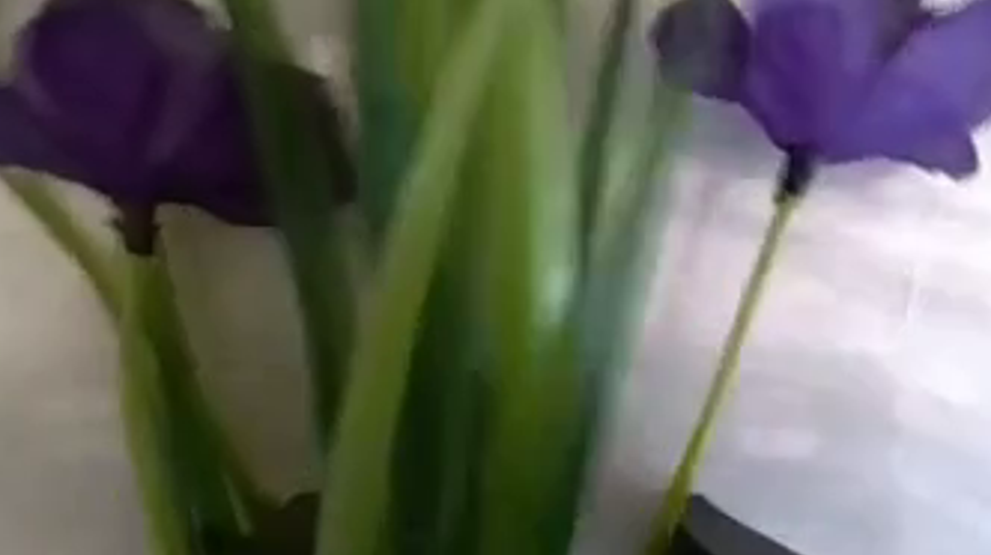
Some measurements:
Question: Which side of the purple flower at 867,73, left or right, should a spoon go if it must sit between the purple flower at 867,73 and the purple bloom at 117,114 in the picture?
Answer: left

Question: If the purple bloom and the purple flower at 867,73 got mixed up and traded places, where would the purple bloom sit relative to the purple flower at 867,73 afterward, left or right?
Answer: right

